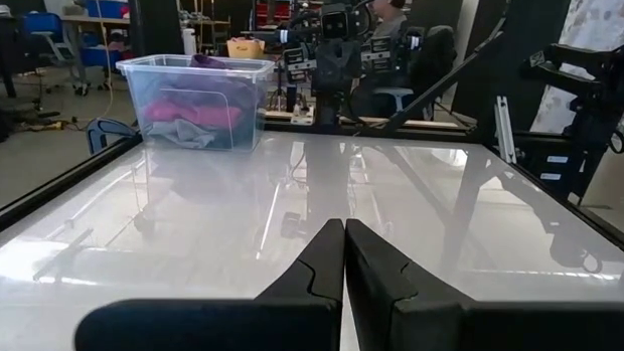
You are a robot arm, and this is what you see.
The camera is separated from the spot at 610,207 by 2.017 m.
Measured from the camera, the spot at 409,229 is 0.407 m away.
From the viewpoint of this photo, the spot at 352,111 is 0.820 m away.
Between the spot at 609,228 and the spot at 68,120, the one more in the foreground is the spot at 609,228.
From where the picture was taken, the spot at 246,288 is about 0.305 m away.
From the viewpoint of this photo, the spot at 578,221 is 0.445 m away.
